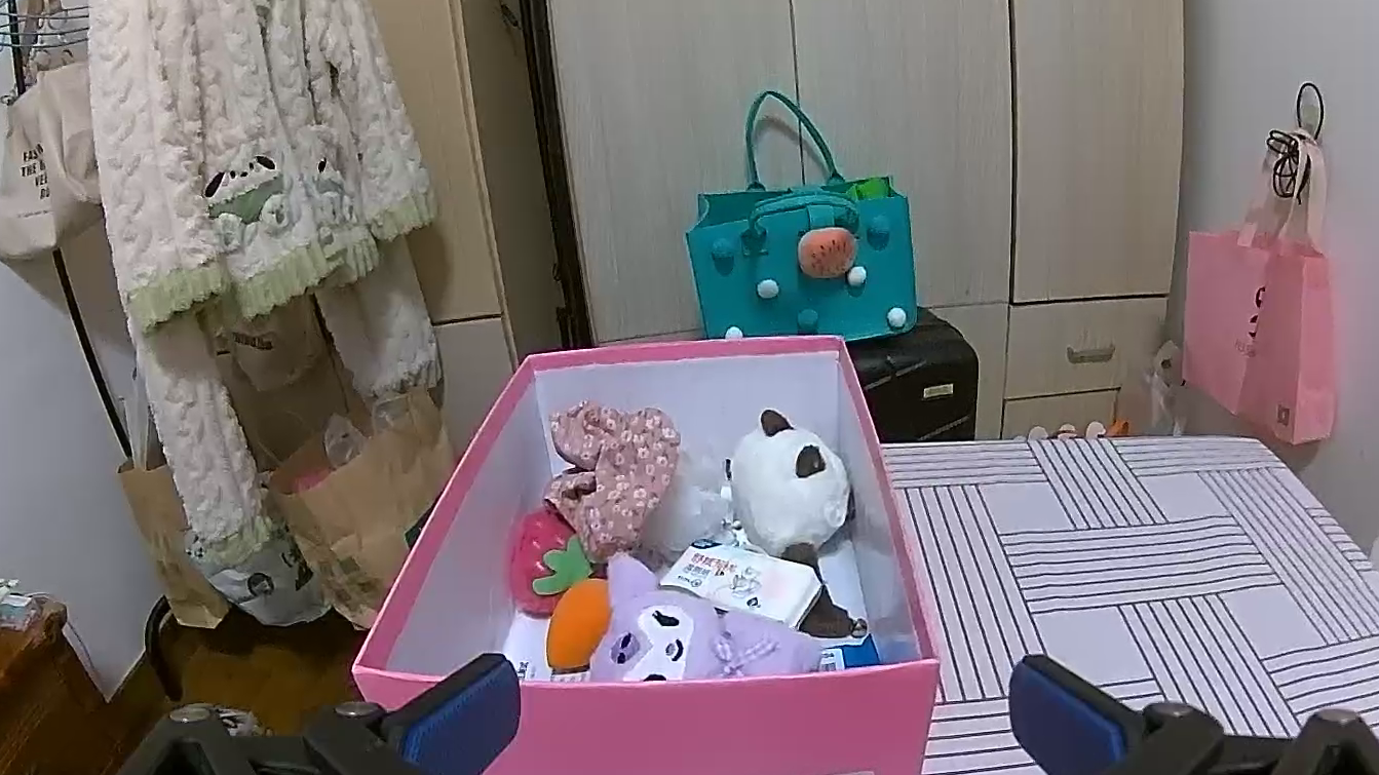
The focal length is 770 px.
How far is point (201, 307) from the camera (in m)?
0.713
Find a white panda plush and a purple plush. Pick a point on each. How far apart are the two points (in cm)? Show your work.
White panda plush: at (790, 486), depth: about 41.6 cm
Purple plush: at (664, 634), depth: about 31.7 cm
Difference in the image plane: about 8.4 cm
Depth difference = 41.6 - 31.7 = 9.9 cm
Straight-line distance = sqrt(difference in the image plane^2 + depth difference^2) = sqrt(8.4^2 + 9.9^2) = 13.0 cm
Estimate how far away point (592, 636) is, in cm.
36.1
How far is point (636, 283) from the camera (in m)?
1.124
